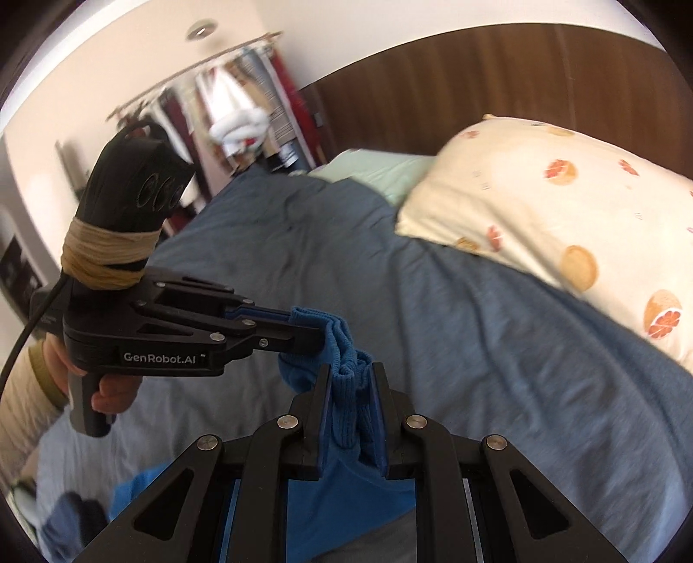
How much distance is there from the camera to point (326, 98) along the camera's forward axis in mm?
1058

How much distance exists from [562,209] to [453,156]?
0.23 metres

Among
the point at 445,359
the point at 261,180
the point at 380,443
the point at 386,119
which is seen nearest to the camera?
the point at 380,443

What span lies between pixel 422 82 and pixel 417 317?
732 mm

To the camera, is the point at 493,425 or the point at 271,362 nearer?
the point at 493,425

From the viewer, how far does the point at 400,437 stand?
7.0 centimetres

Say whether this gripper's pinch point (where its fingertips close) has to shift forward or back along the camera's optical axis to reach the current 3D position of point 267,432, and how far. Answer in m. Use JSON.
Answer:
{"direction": "back", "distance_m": 0.060}

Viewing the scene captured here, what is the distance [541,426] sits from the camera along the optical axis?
0.628 feet

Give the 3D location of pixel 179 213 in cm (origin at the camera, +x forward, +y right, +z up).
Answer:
(117.1, -92.2, 45.6)

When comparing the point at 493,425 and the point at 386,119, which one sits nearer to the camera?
the point at 493,425

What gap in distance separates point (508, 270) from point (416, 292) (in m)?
0.14

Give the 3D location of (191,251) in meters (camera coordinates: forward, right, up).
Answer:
(0.840, -0.580, 0.170)

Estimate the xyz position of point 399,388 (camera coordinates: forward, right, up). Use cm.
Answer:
(29.6, 5.7, -10.6)

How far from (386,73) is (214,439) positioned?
1.03 metres

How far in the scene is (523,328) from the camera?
257 mm

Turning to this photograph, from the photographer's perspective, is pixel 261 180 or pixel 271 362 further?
pixel 261 180

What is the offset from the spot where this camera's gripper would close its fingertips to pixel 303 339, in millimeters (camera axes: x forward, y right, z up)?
(14, -26, 14)

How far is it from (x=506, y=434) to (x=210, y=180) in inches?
58.70

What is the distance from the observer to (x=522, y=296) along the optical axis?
0.28 meters

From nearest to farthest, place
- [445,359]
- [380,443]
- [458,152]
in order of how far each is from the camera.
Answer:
1. [380,443]
2. [445,359]
3. [458,152]

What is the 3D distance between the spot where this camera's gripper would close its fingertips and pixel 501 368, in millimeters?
214

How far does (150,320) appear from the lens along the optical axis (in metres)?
0.10

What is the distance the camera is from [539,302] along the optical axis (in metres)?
0.26

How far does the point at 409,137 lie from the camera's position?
0.81 meters

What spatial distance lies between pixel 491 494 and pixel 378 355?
0.29 metres

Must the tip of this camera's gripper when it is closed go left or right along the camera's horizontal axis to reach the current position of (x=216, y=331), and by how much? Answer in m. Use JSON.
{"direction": "left", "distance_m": 0.065}

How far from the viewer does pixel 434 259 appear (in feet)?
1.31
